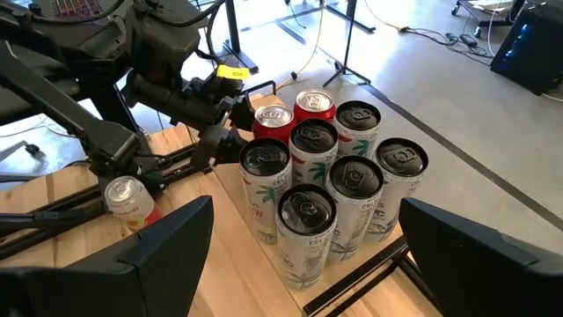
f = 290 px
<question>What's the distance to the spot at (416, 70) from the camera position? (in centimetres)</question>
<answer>It's about 249.7 centimetres away.</answer>
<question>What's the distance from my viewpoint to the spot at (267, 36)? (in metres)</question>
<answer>I'd say 2.918 metres.</answer>
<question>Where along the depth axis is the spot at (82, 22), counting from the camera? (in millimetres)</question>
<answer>It's about 360 millimetres away.</answer>
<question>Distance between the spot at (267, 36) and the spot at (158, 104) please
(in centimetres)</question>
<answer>Best guess: 280.3 centimetres.</answer>
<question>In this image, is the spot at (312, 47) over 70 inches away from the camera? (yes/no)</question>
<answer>Yes.</answer>
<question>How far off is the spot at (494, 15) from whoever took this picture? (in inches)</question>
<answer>It's roughly 108.7 inches from the lens.</answer>
